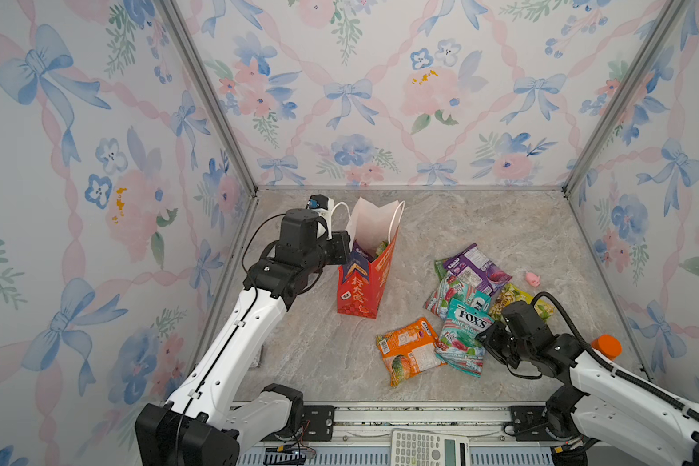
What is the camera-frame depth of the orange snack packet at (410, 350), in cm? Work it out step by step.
Edges: (401, 326), (418, 373)
True size ≈ 12.0 cm
Size in pixels = √((418 - 401)² + (373 - 326)²) = 50 px
Focal length ≈ 330 px
Distance = focal length · true size / size in pixels = 330 · 12.0 / 50 = 79.2 cm
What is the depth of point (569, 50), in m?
0.89
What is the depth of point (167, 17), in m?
0.79
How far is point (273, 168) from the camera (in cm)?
120.4
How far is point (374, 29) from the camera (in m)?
0.86
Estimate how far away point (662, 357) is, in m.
0.84
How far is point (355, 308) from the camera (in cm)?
90.3
